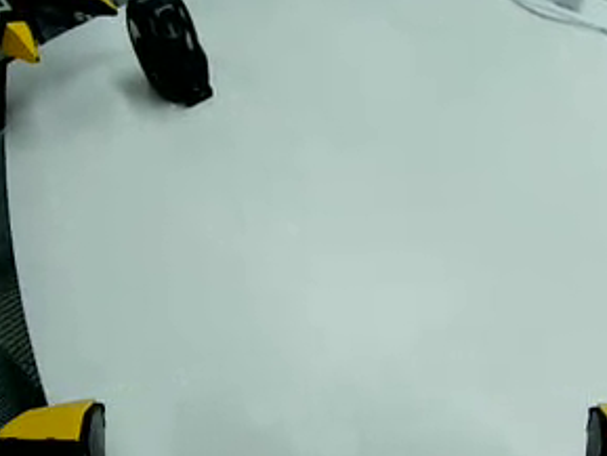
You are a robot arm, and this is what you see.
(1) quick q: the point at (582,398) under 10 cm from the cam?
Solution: No.
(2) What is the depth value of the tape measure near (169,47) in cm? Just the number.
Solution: 32.6
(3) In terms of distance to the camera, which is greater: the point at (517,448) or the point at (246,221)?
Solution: point at (246,221)
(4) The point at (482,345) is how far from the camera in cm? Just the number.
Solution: 17.2
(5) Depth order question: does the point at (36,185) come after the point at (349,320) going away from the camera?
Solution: Yes.
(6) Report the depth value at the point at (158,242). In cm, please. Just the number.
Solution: 24.1
